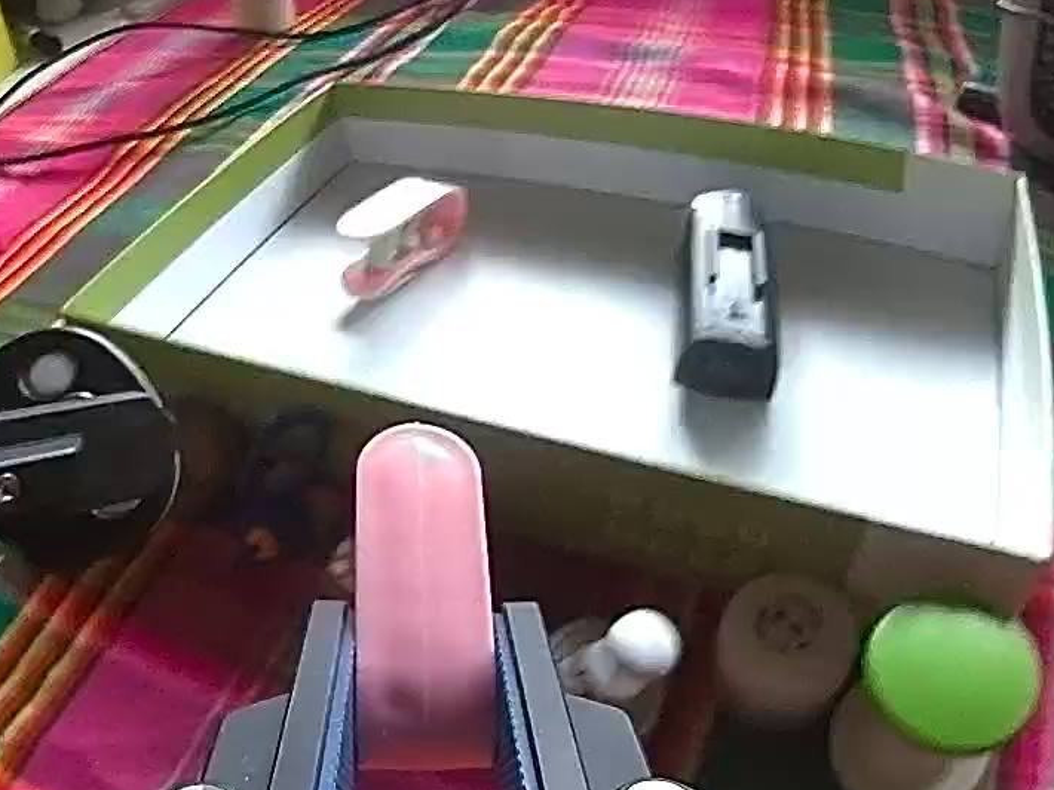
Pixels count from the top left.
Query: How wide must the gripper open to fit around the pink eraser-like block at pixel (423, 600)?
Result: roughly 1.7 centimeters
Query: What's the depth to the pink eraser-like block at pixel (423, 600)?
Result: Its depth is about 11.6 centimeters.
